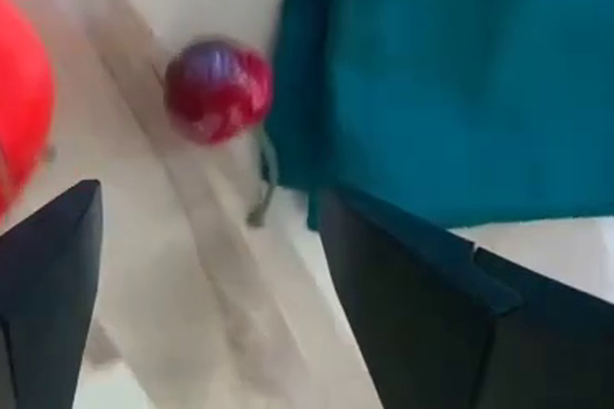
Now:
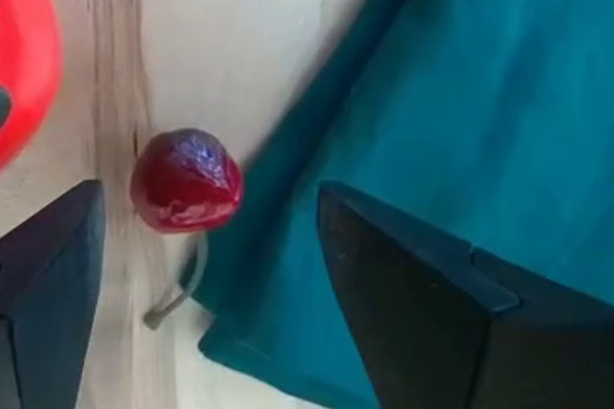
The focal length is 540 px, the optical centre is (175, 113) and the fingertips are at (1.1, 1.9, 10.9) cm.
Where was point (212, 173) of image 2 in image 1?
[233, 77]
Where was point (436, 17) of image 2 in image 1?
out of view
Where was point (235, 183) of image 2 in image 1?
[259, 75]
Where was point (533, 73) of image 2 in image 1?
out of view
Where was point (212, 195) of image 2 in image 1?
[240, 94]
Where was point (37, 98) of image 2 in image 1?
[38, 83]
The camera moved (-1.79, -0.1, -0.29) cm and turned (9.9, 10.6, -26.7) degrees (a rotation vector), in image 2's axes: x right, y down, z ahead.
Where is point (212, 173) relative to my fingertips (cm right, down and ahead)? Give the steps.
Match in image 1: (233, 77)
Lens distortion: small
With the camera's turn undone = (233, 77) rotated by (-9.9, -10.6, 26.7) degrees = (125, 174)
Shift in x = 125 - 212 = -87 px
Pixels from centre = 125 - 175 = -50 px
Depth = (focal length * move right - pixels from centre * move ahead) / shift = (540 * (-1.79) - (-50) * (-0.29)) / (-87) = (-966.6 - 14.5) / (-87) = -981.1 / (-87) = 11.3 cm
Right of the camera = (x - centre x) * depth / focal length = (212 - 175) * 11.3 / 540 = 0.8 cm
Down from the camera = (y - centre y) * depth / focal length = (173 - 113) * 11.3 / 540 = 1.3 cm
Offset = (right, down, depth) - fingertips = (0.8, 1.3, 11.3) - (1.1, 1.9, 10.9) = (-0.3, -0.6, 0.4) cm
Between the fingers? maybe
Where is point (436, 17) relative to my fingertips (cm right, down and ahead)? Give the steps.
Match in image 1: out of view, so can't triangulate
Depth by eye ≈ 12.3 cm
Right of the camera = (x - centre x) * depth / focal length = (436 - 175) * 12.3 / 540 = 5.9 cm
Down from the camera = (y - centre y) * depth / focal length = (17 - 113) * 12.3 / 540 = -2.2 cm
Offset = (right, down, depth) - fingertips = (5.9, -2.2, 12.3) - (1.1, 1.9, 10.9) = (4.8, -4.1, 1.4) cm
Between the fingers? no
